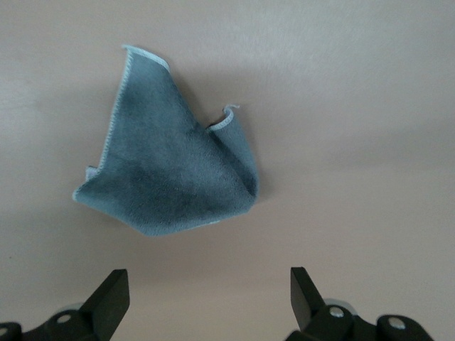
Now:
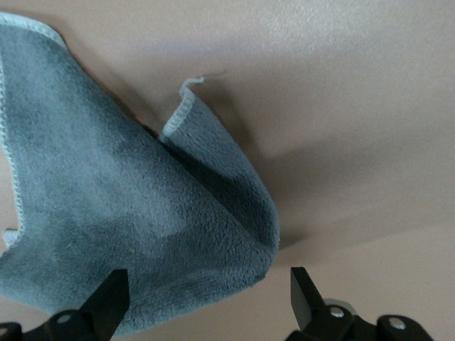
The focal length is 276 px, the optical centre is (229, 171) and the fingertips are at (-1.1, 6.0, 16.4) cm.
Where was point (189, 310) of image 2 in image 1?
[209, 221]
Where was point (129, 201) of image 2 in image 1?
[182, 160]
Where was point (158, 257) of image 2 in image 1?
[192, 194]
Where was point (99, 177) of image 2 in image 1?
[169, 144]
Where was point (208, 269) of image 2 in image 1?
[222, 202]
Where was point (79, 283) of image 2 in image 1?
[143, 202]
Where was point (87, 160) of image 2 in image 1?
[163, 134]
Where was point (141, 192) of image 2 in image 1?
[194, 156]
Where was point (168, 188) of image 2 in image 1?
[211, 156]
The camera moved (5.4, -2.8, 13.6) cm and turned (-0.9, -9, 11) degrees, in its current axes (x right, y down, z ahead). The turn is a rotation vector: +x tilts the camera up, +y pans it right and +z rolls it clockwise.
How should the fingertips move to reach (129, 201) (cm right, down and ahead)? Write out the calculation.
In image 1: (182, 160)
Lens distortion: small
Without the rotation = (182, 160) rotated by (0.9, 9, -11) degrees = (224, 161)
Shift in x = 224 - 129 = 95 px
Pixels from centre = 224 - 229 = -5 px
Depth = (focal length · move right - pixels from centre · move ahead) / shift = (276 · 5.4 - (-5) · 13.6) / 95 = (1490.4 - (-68)) / 95 = 1558.4 / 95 = 16.4 cm
Right of the camera = (x - centre x) · depth / focal length = (129 - 229) · 16.4 / 276 = -5.9 cm
Down from the camera = (y - centre y) · depth / focal length = (201 - 171) · 16.4 / 276 = 1.8 cm
From the fingertips = (right, down, depth) - fingertips = (-5.9, 1.8, 16.4) - (-1.1, 6.0, 16.4) = (-4.8, -4.2, 0.0) cm
Between the fingers? no
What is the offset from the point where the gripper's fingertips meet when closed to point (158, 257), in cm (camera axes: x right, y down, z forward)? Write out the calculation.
In image 1: (192, 194)
Lens distortion: small
Without the rotation = (192, 194) rotated by (0.9, 9, -11) degrees = (240, 192)
Shift in x = 240 - 158 = 82 px
Pixels from centre = 240 - 229 = 11 px
Depth = (focal length · move right - pixels from centre · move ahead) / shift = (276 · 5.4 - 11 · 13.6) / 82 = (1490.4 - 149.6) / 82 = 1340.8 / 82 = 16.4 cm
Right of the camera = (x - centre x) · depth / focal length = (158 - 229) · 16.4 / 276 = -4.2 cm
Down from the camera = (y - centre y) · depth / focal length = (257 - 171) · 16.4 / 276 = 5.1 cm
From the fingertips = (right, down, depth) - fingertips = (-4.2, 5.1, 16.4) - (-1.1, 6.0, 16.4) = (-3.1, -0.9, 0.0) cm
Between the fingers? maybe
